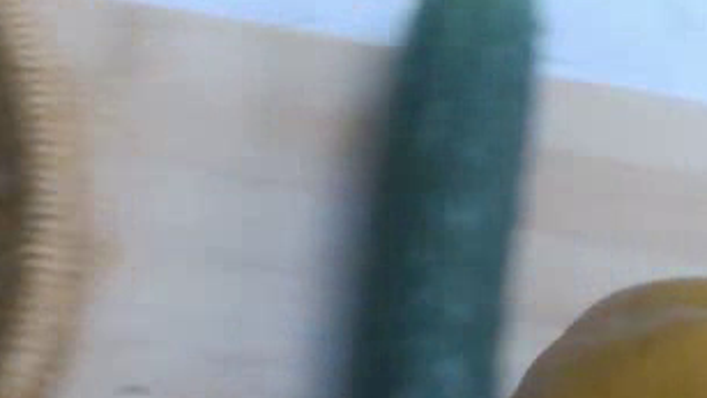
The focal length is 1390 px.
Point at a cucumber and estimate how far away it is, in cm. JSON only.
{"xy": [450, 169], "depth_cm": 35.1}
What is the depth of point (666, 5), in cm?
40.6
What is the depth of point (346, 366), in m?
0.368
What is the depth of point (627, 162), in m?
0.386
